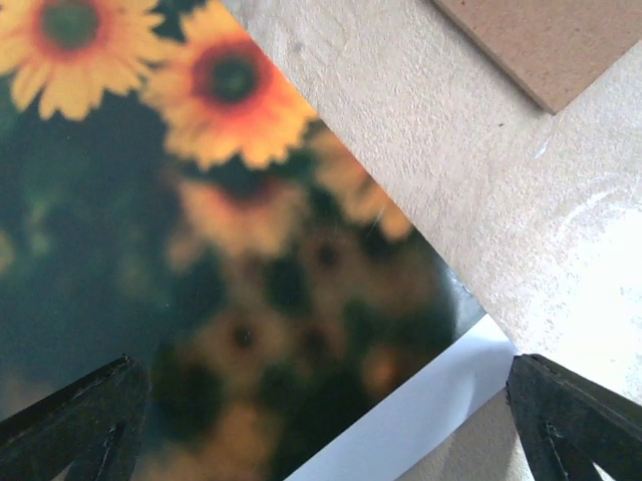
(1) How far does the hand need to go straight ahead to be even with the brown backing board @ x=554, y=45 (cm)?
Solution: 3.8
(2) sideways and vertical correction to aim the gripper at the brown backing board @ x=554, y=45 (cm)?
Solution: right 5.6; up 7.4
